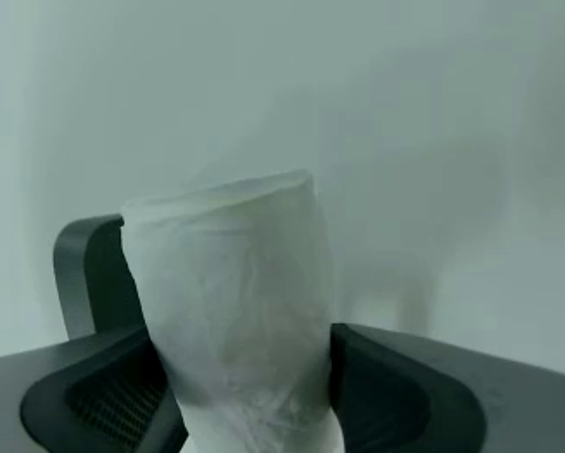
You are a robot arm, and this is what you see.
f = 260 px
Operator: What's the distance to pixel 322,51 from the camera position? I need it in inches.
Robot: 6.2 inches
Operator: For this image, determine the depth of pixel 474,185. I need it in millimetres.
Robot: 167 millimetres
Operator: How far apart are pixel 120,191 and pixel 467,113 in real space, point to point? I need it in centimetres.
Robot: 27.1 centimetres
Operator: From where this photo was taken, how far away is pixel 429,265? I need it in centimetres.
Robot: 17.9 centimetres
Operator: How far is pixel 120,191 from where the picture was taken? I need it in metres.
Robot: 0.186 metres
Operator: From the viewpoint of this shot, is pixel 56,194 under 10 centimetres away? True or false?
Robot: false
